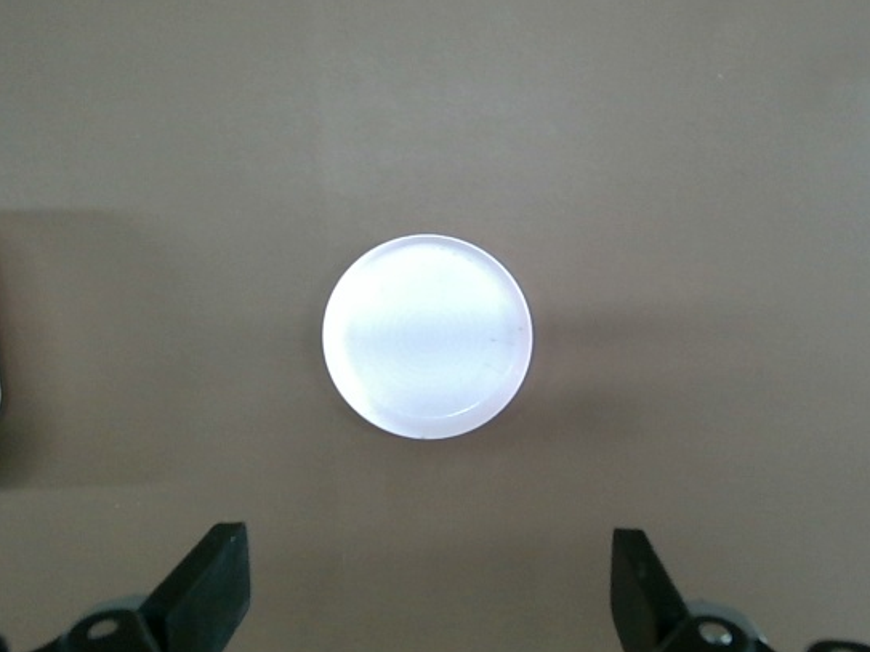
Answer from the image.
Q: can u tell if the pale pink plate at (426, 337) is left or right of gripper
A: left
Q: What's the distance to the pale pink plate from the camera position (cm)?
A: 56.4
